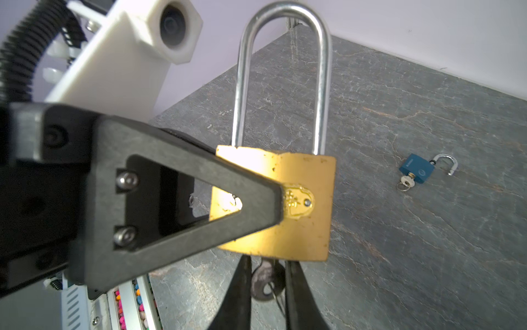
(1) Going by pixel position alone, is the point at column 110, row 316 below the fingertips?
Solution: Yes.
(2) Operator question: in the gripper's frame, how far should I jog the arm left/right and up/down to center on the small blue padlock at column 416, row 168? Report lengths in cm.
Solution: Right by 24.7 centimetres / down by 6.2 centimetres.
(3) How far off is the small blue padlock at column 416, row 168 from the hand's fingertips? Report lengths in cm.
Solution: 32.2 centimetres.
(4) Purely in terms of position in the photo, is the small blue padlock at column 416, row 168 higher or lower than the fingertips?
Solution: Higher.
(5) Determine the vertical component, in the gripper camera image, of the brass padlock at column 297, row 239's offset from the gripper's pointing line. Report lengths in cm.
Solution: Up by 2.2 centimetres.
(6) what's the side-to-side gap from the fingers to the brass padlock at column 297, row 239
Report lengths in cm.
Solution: Right by 1.4 centimetres.
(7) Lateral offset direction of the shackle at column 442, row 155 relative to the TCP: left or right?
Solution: Right.
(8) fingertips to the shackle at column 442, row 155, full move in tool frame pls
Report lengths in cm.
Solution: Right by 29.9 centimetres / down by 4.8 centimetres / forward by 21.5 centimetres.
